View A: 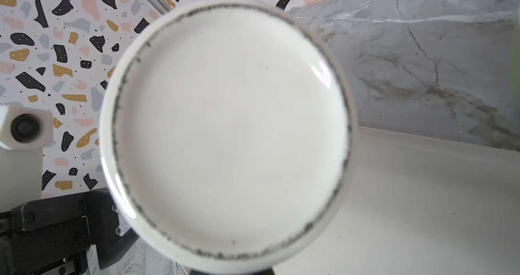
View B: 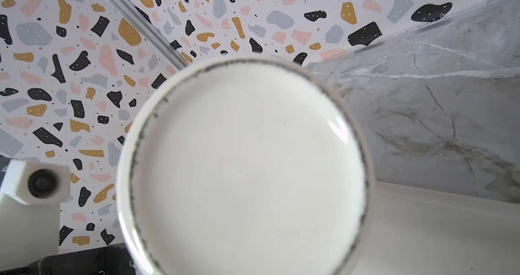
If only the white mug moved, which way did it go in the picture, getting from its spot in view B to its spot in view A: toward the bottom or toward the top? toward the top
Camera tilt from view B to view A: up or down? down
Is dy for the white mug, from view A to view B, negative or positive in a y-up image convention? negative
